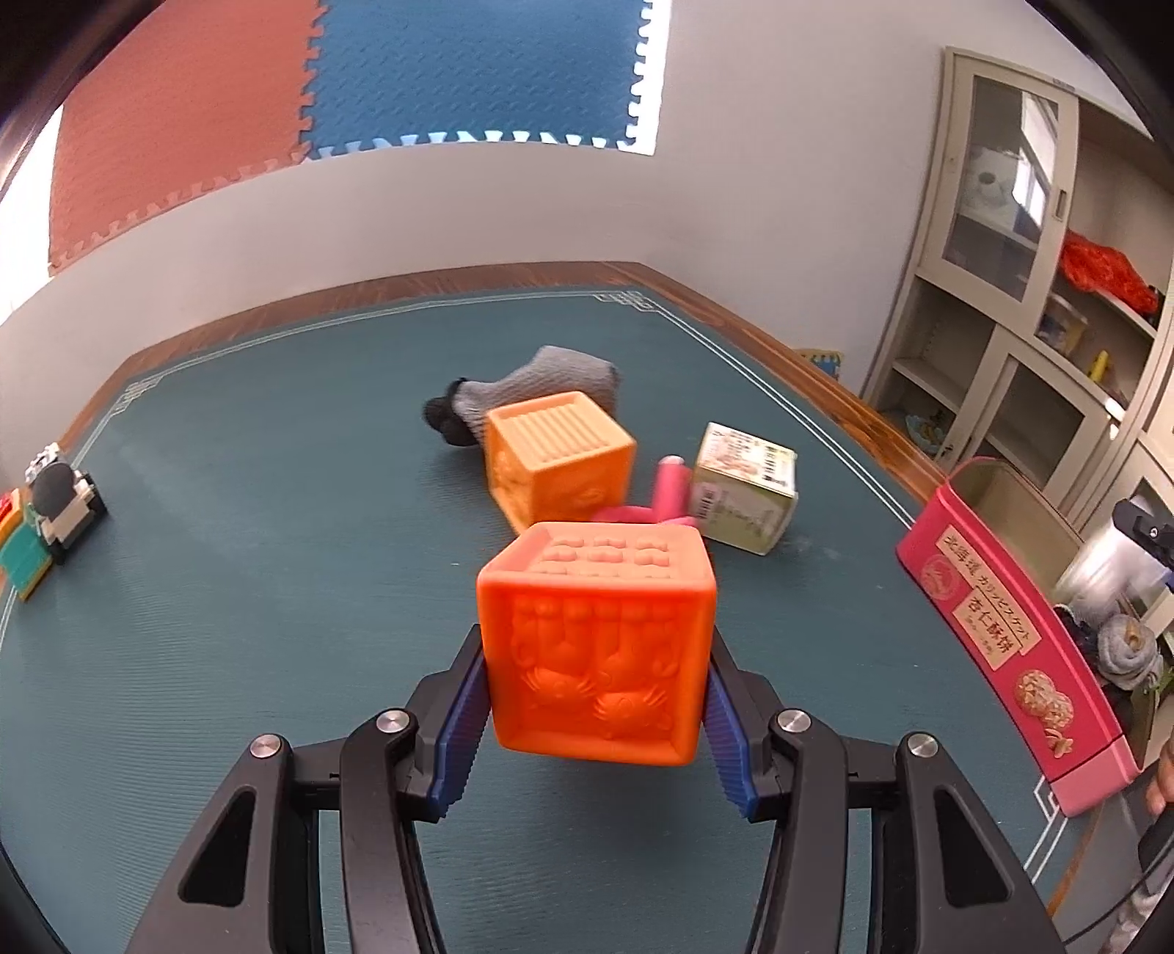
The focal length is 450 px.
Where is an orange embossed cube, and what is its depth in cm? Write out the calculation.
Pixel: (599, 649)
Edge pixels: (480, 625), (712, 642)
Span in pixels = sqrt((712 - 480)**2 + (642 - 625)**2) = 233 px
Real span ~ 5.2 cm
Depth = focal length * real span / span in pixels = 450 * 5.2 / 233 = 10.0 cm
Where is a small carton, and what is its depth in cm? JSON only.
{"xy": [745, 495], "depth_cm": 21.3}
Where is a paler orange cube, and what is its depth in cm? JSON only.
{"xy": [557, 458], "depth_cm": 19.5}
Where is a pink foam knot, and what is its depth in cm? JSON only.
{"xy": [672, 492], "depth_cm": 21.6}
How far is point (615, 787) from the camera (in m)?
0.14
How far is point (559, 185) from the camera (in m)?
0.61
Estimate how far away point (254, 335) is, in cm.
42.2
